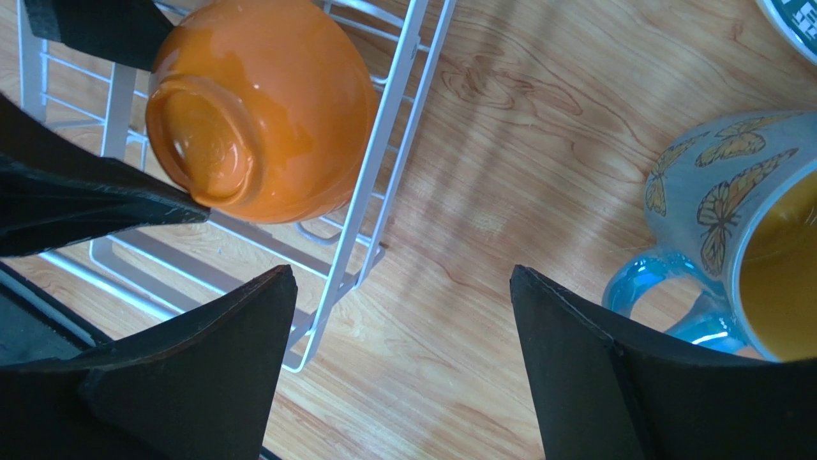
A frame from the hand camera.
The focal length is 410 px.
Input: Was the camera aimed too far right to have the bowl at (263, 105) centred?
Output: yes
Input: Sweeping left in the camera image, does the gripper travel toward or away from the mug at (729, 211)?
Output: away from
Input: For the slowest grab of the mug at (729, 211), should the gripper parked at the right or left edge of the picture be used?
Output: left
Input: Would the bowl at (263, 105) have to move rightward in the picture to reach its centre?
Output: yes
